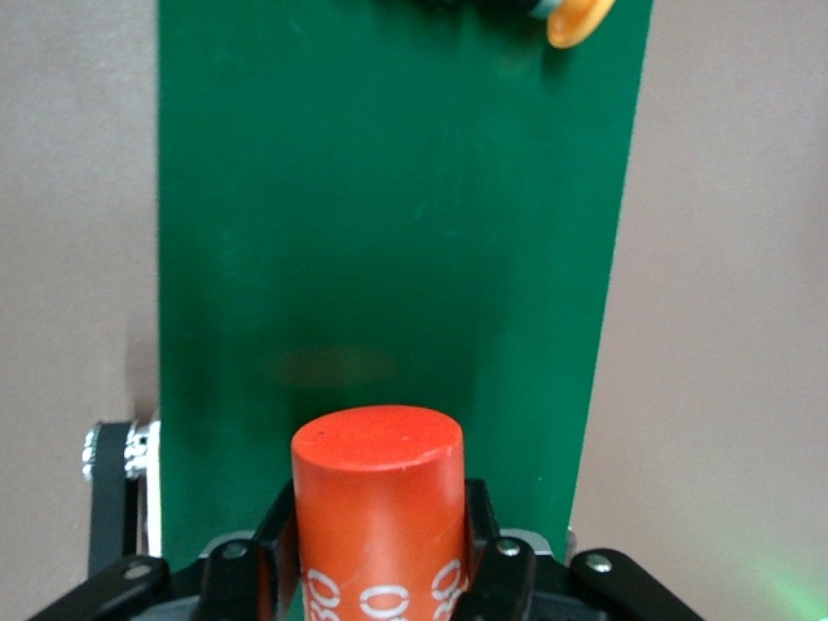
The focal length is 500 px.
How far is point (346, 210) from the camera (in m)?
0.149
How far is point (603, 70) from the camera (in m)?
0.166
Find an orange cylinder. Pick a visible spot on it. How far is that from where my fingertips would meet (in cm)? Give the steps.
Where the fingertips would meet: at (386, 505), depth ~ 16.4 cm
Orange cylinder: at (378, 468), depth ~ 11.2 cm
Forward = object depth - fingertip depth = 11.2 - 16.4 = -5.2 cm
Right of the fingertips ~ 0.1 cm
Down from the fingertips ~ -2.8 cm
Distance = sqrt(forward**2 + right**2 + down**2) = sqrt((-5.2)**2 + 0.1**2 + (-2.8)**2) = 5.9 cm
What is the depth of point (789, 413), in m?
0.338
